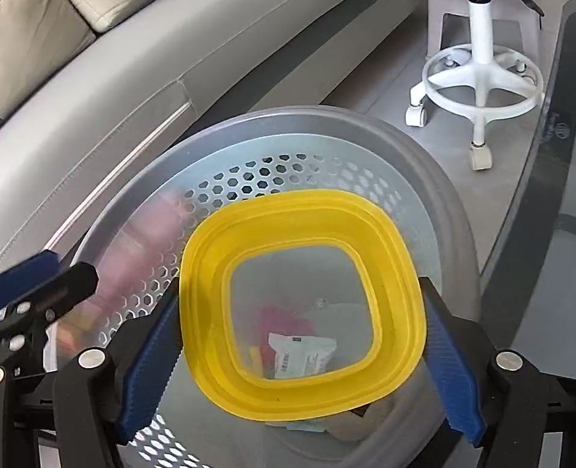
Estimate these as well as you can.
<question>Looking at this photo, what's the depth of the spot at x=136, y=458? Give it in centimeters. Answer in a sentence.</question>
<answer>Relative to the camera, the spot at x=136, y=458 sits at a depth of 16.9 cm.</answer>
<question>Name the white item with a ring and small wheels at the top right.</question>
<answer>The base of a wheeled stool or chair.</answer>
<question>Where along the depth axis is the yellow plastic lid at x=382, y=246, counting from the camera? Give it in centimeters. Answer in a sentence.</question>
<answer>The z-distance from the camera to the yellow plastic lid at x=382, y=246 is 11.6 cm.</answer>
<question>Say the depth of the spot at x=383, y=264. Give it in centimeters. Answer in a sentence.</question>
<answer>From the viewpoint of this photo, the spot at x=383, y=264 is 11.5 cm away.</answer>
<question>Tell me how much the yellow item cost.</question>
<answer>I can't tell its price from the photo.</answer>
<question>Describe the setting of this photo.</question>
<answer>It's an indoor space with a grey floor and cream padded furniture.</answer>
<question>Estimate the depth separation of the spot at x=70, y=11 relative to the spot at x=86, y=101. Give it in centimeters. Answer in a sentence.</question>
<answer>Along the optical axis, the spot at x=70, y=11 is offset behind the spot at x=86, y=101 by 33.9 cm.</answer>
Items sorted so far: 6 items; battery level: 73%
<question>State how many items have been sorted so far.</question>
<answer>6 items have been sorted so far.</answer>
